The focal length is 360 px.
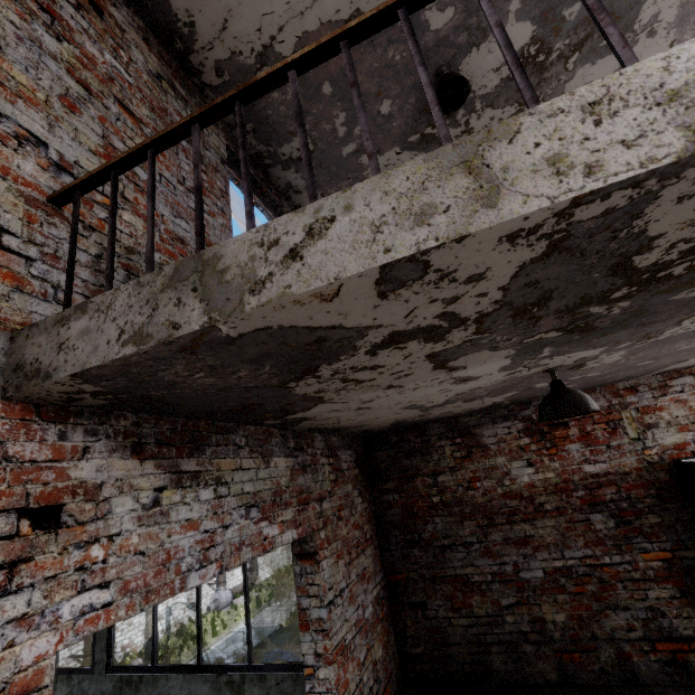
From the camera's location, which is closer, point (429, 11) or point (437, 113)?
point (437, 113)

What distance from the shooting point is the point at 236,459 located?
2.76m

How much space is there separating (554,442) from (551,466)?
12.2 inches

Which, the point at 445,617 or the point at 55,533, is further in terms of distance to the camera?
the point at 445,617

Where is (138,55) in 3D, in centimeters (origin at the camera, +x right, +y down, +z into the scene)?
(-174, -243, 300)

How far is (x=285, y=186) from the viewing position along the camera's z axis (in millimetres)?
5201

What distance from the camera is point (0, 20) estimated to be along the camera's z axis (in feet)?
6.41

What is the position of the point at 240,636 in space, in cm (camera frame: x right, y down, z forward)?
(-600, 1613, 1981)

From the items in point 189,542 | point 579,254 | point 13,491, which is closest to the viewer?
point 579,254

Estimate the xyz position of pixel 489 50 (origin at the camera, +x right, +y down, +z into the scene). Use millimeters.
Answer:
(1544, -3221, 3929)

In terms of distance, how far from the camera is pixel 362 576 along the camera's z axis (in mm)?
4302

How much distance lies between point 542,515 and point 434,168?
5001 millimetres

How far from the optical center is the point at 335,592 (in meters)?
3.61

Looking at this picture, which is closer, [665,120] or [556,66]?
[665,120]

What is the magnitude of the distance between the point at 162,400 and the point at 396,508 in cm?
429

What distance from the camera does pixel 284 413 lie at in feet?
9.24

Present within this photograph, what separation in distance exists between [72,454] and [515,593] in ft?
16.8

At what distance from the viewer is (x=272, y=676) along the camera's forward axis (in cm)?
385

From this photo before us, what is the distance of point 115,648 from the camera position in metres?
19.1

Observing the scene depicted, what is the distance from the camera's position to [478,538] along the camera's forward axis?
478cm

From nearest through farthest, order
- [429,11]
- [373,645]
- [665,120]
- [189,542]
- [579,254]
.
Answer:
[665,120], [579,254], [189,542], [429,11], [373,645]

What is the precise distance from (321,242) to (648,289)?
1.46 meters

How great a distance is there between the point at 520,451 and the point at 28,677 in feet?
16.5
